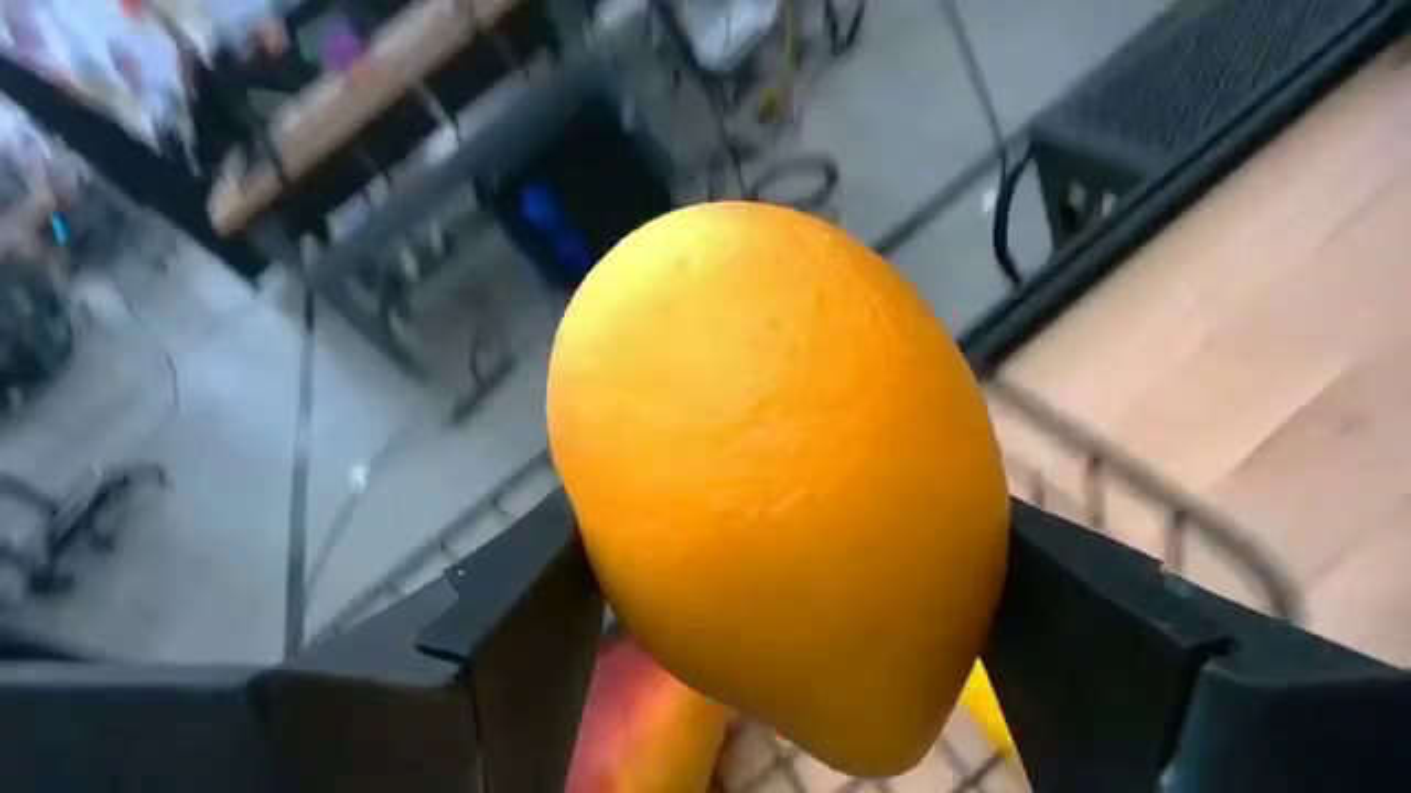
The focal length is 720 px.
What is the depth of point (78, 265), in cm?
373.6
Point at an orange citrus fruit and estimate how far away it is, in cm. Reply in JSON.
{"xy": [777, 476], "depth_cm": 7.4}
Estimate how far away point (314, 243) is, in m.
2.409
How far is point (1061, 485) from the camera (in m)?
0.315
